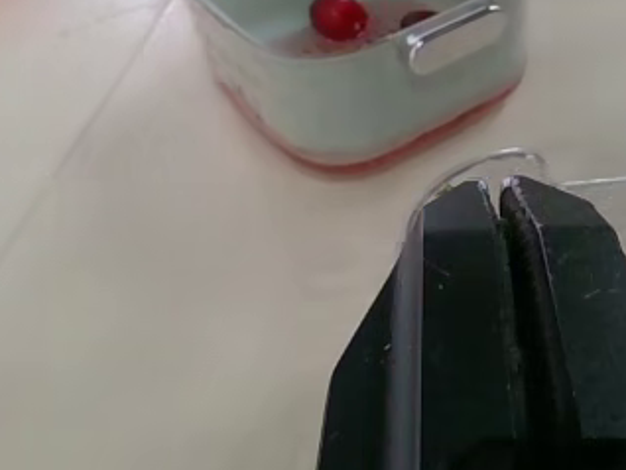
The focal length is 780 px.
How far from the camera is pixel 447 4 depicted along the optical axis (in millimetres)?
426

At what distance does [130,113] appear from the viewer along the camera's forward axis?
434 millimetres

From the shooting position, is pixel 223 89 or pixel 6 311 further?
pixel 223 89

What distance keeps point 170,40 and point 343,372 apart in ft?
1.459

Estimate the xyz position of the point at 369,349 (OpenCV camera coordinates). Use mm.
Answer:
(5, 10, 68)

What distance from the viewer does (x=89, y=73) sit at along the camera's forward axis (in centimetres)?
47.2

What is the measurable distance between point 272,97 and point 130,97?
0.136 metres

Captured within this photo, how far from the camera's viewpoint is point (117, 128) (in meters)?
0.426

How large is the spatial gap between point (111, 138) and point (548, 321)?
1.255ft

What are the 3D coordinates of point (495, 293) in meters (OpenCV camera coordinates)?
(0.016, 0.005, 0.067)

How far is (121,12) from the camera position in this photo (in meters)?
0.520

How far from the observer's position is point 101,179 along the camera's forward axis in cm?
39.8

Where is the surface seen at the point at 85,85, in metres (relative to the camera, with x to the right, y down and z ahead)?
(-0.130, -0.087, 0.462)

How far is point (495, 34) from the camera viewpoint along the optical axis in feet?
1.089

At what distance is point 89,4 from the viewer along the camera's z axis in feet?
1.764

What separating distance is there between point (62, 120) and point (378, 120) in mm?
196

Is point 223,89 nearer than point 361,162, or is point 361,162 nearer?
point 361,162

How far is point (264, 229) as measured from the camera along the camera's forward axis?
351 mm

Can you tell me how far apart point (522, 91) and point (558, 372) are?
0.352 meters

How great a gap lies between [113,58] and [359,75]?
220mm
